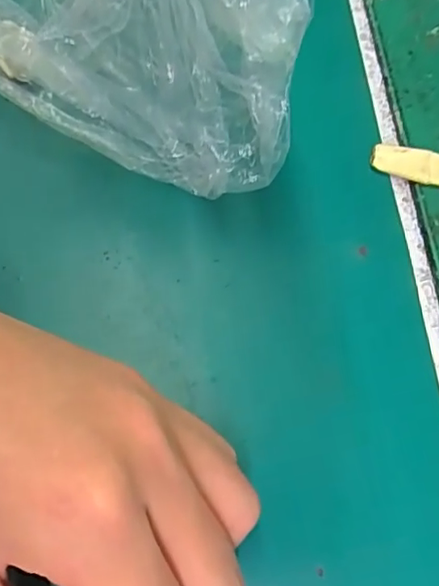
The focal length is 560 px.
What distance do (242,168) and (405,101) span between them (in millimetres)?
94

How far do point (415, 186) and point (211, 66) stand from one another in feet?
0.346

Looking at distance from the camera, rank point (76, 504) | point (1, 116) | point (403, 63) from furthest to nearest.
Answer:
1. point (403, 63)
2. point (1, 116)
3. point (76, 504)

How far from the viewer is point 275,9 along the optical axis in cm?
16.2

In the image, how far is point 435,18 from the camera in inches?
10.31

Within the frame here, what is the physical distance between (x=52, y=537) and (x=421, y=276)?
0.540 ft

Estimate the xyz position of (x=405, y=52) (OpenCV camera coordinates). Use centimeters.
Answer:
(7.9, -10.3, 25.4)

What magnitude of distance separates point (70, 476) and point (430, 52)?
23.1 centimetres

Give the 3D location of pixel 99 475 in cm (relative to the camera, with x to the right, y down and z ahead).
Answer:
(-2.8, 4.2, 12.6)

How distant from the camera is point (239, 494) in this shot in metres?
0.163

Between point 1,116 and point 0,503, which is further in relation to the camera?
point 1,116

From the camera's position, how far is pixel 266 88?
187mm

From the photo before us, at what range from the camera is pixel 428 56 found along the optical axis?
253mm

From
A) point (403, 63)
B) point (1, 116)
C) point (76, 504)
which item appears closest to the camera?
point (76, 504)

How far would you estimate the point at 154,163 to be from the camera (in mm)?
221

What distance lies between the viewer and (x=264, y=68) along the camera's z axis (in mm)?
181

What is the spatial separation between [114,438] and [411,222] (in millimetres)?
153

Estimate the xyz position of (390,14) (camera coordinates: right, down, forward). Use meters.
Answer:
(0.074, -0.122, 0.260)

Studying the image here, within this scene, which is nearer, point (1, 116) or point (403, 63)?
point (1, 116)

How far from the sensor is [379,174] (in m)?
0.233

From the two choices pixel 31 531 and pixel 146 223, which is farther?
pixel 146 223

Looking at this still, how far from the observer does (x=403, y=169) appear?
232 mm

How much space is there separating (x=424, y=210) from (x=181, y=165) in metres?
0.098
